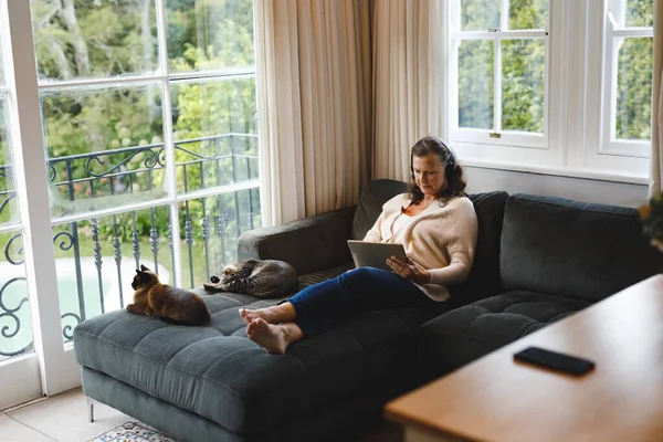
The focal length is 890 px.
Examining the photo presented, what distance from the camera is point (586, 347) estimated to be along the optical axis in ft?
7.00

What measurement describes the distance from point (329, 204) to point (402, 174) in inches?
16.6

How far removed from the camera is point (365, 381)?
3.26m

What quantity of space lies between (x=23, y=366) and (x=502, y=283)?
2.13m

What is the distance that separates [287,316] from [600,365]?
154 centimetres

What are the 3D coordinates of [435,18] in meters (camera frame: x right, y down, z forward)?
(0.52, -1.02, 4.46)

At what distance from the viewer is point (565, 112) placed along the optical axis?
4.11 metres

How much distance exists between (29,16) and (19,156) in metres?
0.58

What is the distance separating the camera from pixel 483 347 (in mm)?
3234

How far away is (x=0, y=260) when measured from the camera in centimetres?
380

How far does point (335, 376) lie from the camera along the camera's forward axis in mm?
3139

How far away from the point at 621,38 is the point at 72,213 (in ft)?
8.35

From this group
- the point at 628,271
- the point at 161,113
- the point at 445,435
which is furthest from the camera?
the point at 161,113

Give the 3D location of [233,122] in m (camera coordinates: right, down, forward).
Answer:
(-0.49, -0.50, 4.50)

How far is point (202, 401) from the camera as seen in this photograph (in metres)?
3.02

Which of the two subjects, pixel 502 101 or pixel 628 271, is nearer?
pixel 628 271

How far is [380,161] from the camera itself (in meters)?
4.86

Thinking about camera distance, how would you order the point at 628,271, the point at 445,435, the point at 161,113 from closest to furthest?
the point at 445,435, the point at 628,271, the point at 161,113

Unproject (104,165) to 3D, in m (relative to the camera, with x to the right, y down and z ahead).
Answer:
(-1.03, -0.25, 4.05)

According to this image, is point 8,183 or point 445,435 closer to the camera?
point 445,435

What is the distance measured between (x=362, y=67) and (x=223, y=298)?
66.6 inches

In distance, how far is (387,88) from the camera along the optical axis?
15.6ft

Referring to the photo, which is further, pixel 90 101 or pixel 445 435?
pixel 90 101
